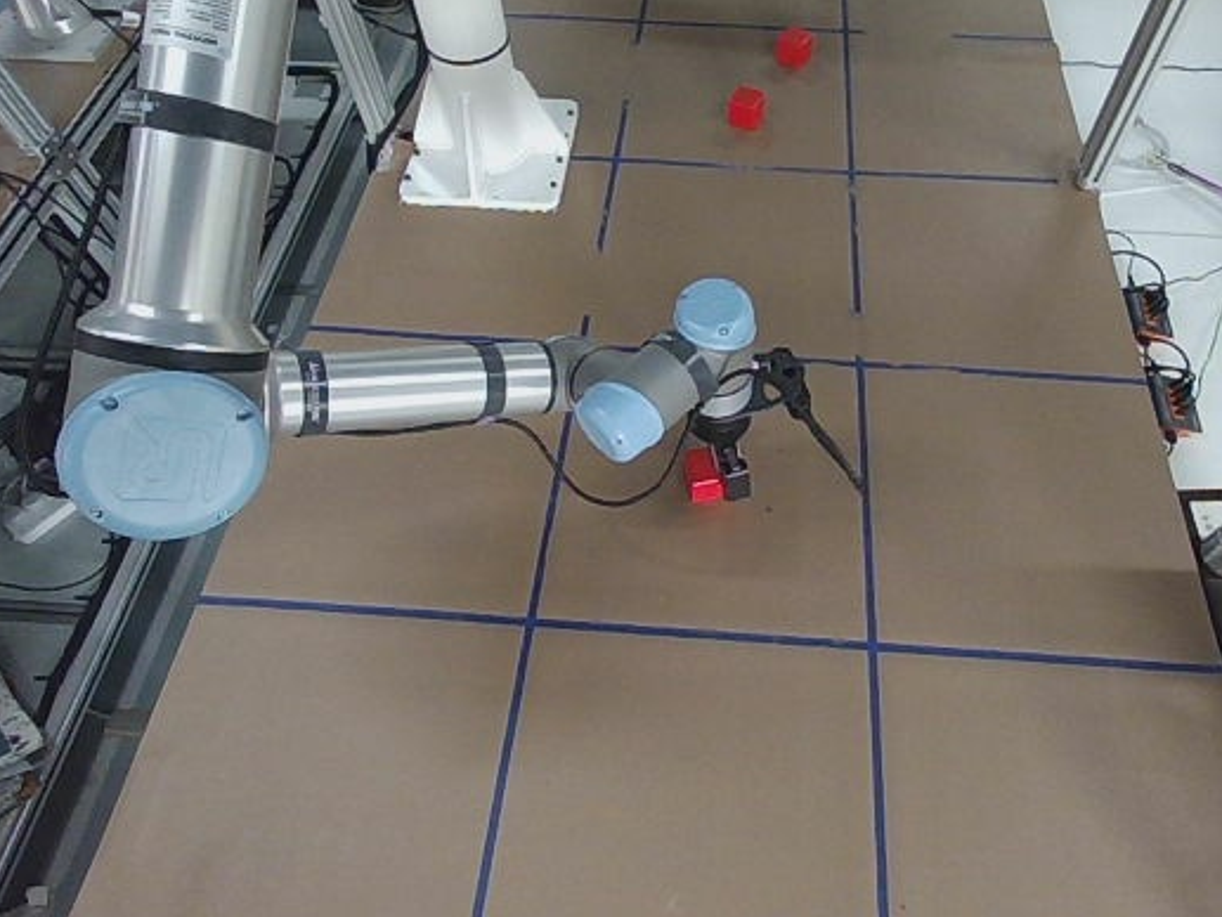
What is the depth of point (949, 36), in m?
1.695
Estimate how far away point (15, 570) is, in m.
1.828
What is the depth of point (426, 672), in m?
0.989
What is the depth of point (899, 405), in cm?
119.7
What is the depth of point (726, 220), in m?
1.399
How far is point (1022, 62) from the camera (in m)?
1.635
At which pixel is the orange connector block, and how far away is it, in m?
(1147, 301), 1.387 m
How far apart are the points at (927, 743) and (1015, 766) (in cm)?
9.3
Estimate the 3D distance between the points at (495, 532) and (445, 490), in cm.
9.4
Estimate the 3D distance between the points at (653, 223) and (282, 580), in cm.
73.9
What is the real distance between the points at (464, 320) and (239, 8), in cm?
75.1
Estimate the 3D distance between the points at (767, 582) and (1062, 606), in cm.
35.0
